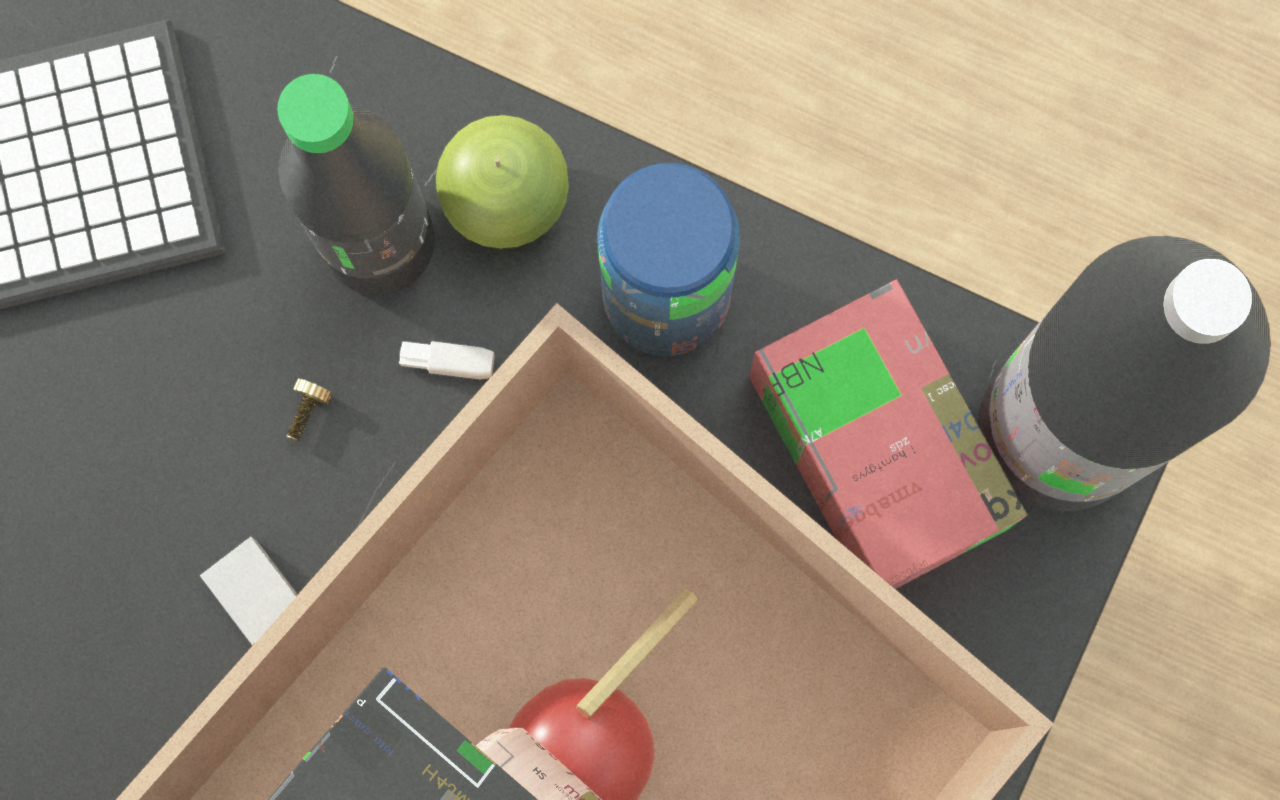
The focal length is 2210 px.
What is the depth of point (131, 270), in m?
1.16
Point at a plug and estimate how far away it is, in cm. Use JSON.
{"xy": [449, 359], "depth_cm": 114.4}
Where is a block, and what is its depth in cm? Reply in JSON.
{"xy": [250, 588], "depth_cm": 112.1}
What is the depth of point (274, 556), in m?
1.14
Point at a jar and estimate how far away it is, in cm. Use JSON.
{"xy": [667, 258], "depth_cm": 101.7}
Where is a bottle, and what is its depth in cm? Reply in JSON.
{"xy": [1126, 372], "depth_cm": 89.2}
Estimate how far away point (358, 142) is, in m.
0.98
